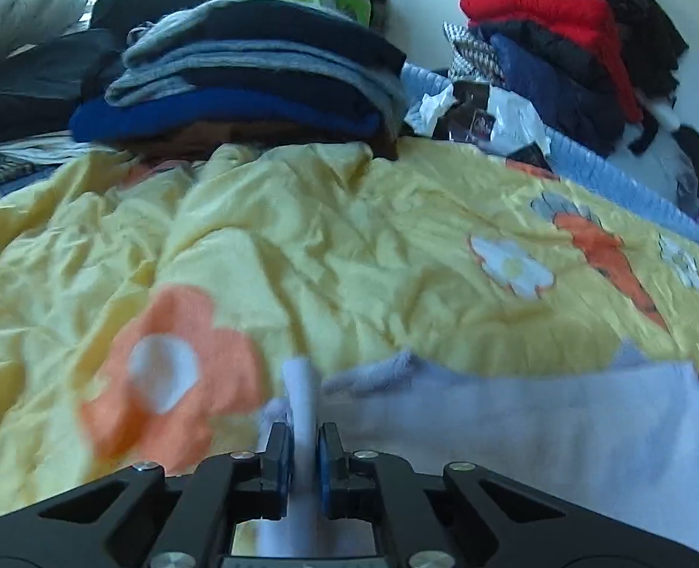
the yellow flowered bedspread at pixel (309,266)–the point at (168,393) distance: 9.8 centimeters.
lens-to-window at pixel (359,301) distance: Not in frame.
